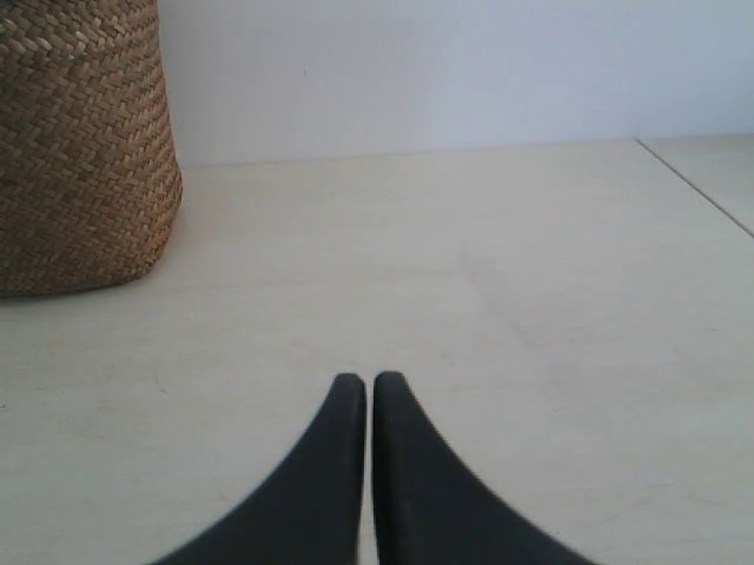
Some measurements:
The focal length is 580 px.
Q1. What's the sideways correction so the jaws line up with the basket @ 81,143?
A) right 200 mm
B) left 200 mm
A1. B

Q2. Along the direction of approach, how far does the basket @ 81,143 lie ahead of the tips?
A) 179 mm
B) 103 mm
C) 313 mm
D) 59 mm
A2. C

